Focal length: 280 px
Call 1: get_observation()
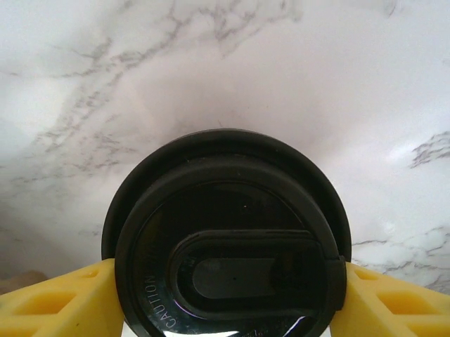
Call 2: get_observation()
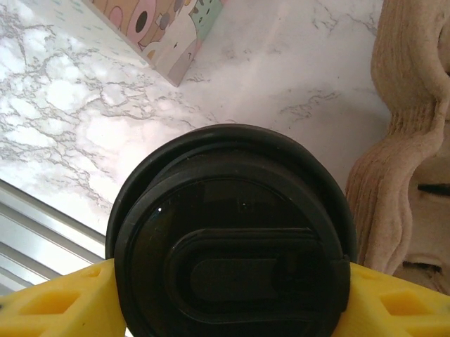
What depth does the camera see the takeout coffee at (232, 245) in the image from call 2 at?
Looks like 3.1 inches.

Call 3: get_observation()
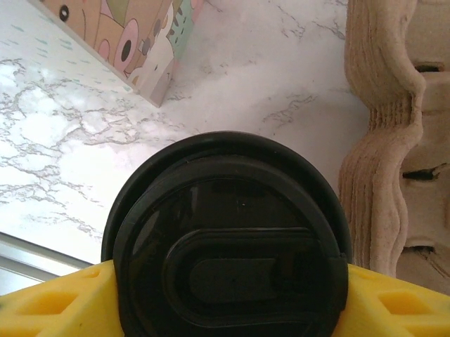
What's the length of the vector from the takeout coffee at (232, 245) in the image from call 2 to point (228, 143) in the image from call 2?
roughly 1.3 inches

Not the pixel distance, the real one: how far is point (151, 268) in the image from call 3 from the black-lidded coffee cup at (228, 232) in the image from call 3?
Just about 1.0 inches.

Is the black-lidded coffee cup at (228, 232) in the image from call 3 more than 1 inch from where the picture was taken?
Yes

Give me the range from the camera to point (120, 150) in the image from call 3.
Roughly 8.0 inches.

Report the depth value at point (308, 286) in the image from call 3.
Point (308, 286) in the image from call 3 sits about 3.1 inches away.

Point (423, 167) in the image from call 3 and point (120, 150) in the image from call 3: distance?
I get 7.8 inches.

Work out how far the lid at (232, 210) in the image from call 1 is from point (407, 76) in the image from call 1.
Around 5.2 inches.

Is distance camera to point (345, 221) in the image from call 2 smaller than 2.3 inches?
No

